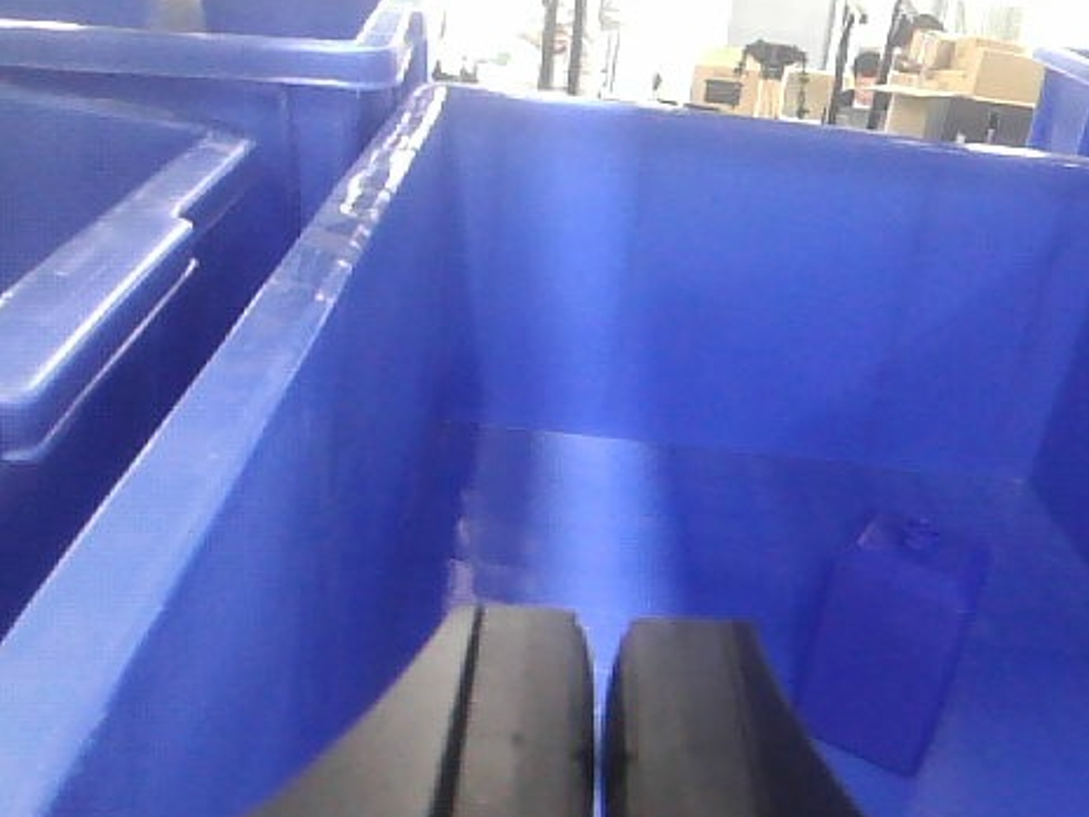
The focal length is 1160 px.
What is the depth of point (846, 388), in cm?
58.8
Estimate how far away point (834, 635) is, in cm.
38.7
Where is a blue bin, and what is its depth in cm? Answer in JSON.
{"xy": [618, 369], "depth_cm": 58.2}
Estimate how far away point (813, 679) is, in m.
0.399
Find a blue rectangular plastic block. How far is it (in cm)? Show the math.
Pixel: (907, 583)
Edge pixels: (849, 750), (926, 521)
Span in pixels = sqrt((926 - 849)**2 + (750 - 521)**2) = 242 px
Real span ~ 8.4 cm
Distance from the camera = focal length * real span / span in pixels = 1160 * 8.4 / 242 = 40.3 cm
